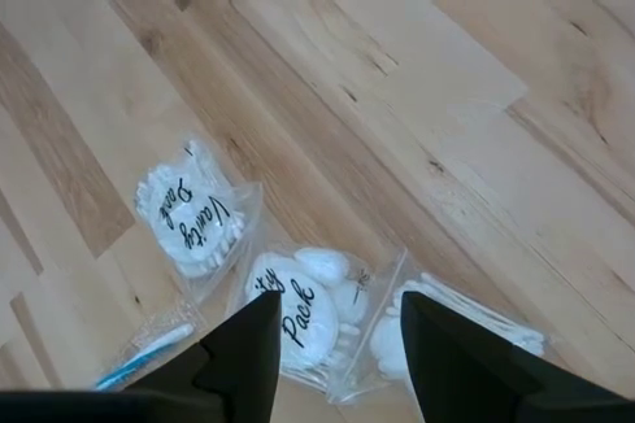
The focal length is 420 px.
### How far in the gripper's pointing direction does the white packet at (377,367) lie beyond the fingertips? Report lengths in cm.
Measured along the approach axis, the fingertips are short of the white packet at (377,367) by 10.7 centimeters.

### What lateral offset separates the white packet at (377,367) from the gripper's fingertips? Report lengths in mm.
Measured left/right from the fingertips, the white packet at (377,367) sits 33 millimeters to the right.

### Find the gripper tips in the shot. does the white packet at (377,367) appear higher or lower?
The white packet at (377,367) is lower in the shot.

